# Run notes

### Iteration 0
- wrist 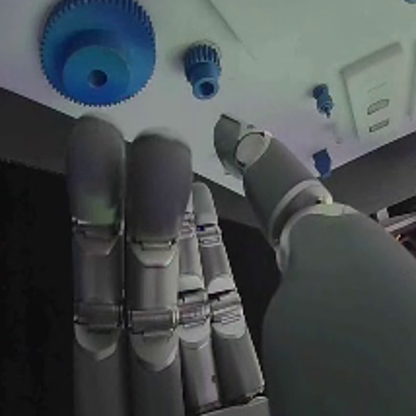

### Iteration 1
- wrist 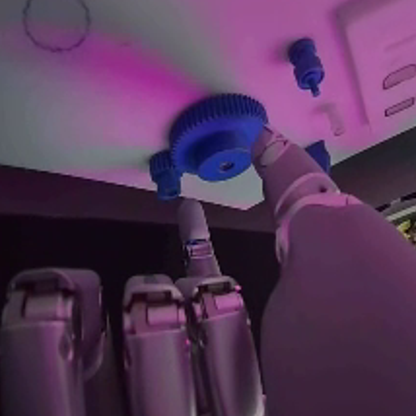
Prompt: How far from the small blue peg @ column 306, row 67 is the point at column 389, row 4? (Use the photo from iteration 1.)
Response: 44 mm


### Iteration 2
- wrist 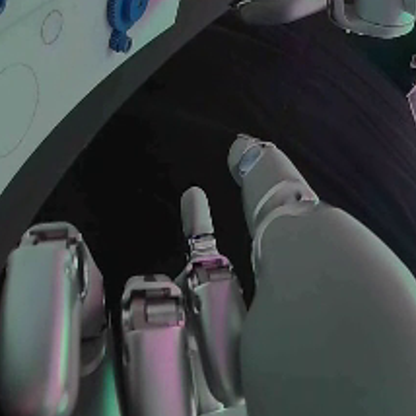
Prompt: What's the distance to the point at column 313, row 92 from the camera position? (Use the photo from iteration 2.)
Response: 1206 mm

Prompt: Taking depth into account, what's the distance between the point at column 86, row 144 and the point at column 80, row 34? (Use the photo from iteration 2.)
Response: 152 mm

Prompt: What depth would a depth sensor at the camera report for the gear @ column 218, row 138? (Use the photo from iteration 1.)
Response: 144 mm

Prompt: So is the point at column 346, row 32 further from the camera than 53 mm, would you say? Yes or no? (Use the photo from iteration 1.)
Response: yes

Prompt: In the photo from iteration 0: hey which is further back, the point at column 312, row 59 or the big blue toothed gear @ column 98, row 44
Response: the point at column 312, row 59

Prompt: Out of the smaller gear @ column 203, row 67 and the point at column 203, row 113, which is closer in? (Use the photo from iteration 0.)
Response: the smaller gear @ column 203, row 67

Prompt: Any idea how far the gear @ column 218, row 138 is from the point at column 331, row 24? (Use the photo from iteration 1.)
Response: 74 mm

